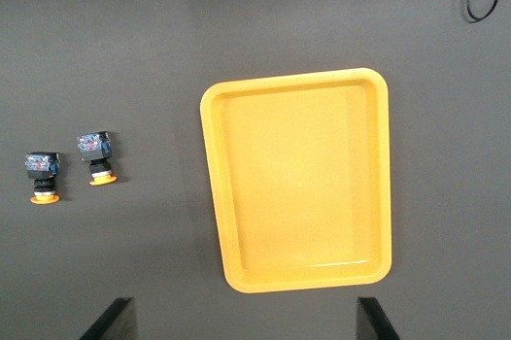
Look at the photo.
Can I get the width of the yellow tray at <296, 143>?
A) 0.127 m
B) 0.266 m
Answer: B
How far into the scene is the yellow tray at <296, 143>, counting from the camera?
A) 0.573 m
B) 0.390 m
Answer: A
